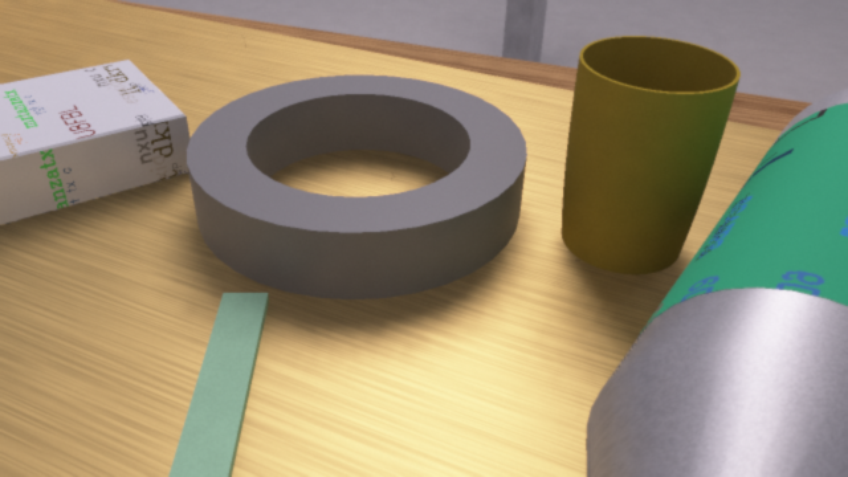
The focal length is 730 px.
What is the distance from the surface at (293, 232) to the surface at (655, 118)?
approximately 10 centimeters
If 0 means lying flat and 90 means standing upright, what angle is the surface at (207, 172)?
approximately 0 degrees
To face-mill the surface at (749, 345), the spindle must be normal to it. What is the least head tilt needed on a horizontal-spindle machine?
approximately 71 degrees
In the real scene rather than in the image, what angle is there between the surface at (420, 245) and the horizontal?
approximately 90 degrees
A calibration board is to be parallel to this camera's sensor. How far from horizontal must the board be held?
approximately 55 degrees
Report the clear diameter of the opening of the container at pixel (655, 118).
approximately 4 centimeters
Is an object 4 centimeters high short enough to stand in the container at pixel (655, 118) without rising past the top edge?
yes
